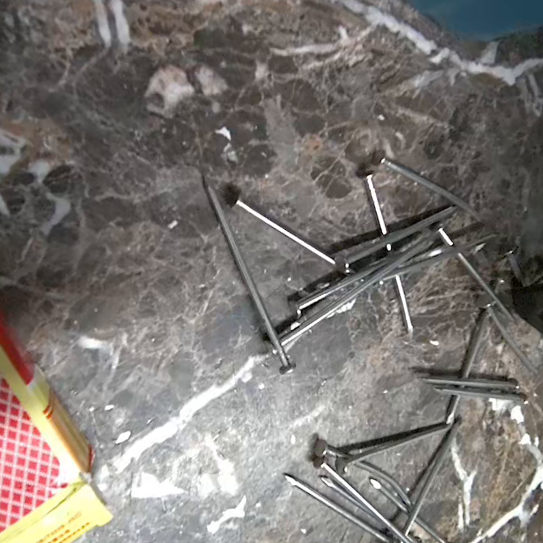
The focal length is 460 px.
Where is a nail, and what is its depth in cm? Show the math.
Location: (215, 200)
Edge pixels: (211, 187), (288, 372)
Span in the image = √((288 - 211)² + (372 - 187)²) = 200 px
Actual span ≈ 7.1 cm
Depth = focal length × actual span / span in the image = 460 × 7.1 / 200 = 16.3 cm
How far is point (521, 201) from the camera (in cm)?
24.0
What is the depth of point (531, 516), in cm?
28.6
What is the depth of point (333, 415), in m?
0.203
